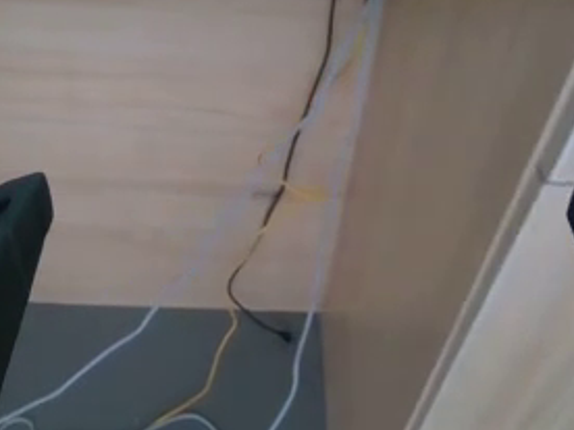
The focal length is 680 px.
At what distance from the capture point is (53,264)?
121.1 centimetres

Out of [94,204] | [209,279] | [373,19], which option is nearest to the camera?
[373,19]

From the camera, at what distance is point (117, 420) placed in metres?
1.139

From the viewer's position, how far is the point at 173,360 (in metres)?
1.212

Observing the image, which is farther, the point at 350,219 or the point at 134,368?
the point at 134,368

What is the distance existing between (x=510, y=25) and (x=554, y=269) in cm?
16.2

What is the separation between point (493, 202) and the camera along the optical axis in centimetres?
48.9

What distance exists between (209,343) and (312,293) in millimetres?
207

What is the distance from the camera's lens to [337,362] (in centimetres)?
107.8

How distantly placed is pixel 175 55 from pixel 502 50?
20.56 inches

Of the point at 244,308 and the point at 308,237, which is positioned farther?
the point at 244,308

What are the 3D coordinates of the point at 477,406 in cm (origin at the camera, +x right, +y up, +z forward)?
(15.8, -15.9, 57.6)

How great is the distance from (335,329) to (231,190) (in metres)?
0.277

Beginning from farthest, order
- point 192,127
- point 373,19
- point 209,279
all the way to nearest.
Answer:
point 209,279 → point 192,127 → point 373,19

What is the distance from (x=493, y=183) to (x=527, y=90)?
81 millimetres

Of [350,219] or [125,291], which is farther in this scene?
[125,291]

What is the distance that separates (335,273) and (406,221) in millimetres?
429

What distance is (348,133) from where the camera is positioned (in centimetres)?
98.6

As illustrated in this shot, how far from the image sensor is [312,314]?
1.290 m

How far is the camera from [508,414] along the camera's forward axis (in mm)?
575

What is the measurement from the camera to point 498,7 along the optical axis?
19.17 inches

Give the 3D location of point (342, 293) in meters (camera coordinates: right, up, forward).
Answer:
(0.087, -0.125, 1.078)

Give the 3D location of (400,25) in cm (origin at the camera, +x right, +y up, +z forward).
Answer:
(12.3, 20.3, 75.6)
